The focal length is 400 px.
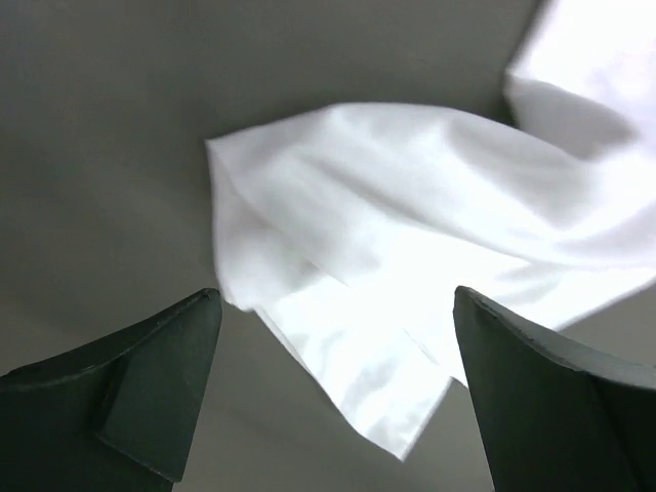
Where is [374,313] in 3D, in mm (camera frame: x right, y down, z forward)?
(23, 36, 219)

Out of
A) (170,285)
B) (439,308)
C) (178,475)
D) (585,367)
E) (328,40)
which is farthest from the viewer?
(439,308)

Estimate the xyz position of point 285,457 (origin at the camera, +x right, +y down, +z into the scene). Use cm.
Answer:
(-3.1, 13.7, 25.9)

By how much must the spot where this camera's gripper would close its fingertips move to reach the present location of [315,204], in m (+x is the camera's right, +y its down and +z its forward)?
(-0.009, -0.039, 0.036)

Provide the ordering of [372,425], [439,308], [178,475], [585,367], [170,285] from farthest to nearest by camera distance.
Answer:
[372,425] > [439,308] > [170,285] > [178,475] > [585,367]

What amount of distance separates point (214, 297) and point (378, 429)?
162 mm

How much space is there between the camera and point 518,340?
0.095 metres

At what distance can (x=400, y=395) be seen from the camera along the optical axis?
0.806 ft

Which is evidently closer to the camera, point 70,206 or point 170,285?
point 70,206

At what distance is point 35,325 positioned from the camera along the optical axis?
0.195m

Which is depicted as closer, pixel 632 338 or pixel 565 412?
pixel 565 412

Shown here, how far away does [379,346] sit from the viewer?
9.02 inches

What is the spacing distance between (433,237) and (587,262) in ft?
0.221

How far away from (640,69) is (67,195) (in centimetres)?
26.8

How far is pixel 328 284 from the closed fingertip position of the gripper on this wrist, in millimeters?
59

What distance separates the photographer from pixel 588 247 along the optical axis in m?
0.168

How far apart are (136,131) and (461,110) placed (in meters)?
0.143

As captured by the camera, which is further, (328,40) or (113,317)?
(113,317)

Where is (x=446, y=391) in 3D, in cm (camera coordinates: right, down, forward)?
(7.2, 9.2, 25.5)

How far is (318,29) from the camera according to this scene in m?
0.161

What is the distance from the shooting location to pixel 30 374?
7.1 centimetres

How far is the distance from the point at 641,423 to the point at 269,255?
0.162 metres

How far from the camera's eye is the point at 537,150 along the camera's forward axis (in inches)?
6.43

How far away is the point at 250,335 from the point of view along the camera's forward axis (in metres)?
0.216

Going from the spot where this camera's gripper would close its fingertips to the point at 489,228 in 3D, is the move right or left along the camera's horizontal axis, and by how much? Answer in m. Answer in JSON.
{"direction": "right", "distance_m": 0.067}

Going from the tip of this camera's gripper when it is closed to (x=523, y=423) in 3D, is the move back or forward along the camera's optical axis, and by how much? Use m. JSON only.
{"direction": "back", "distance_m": 0.056}
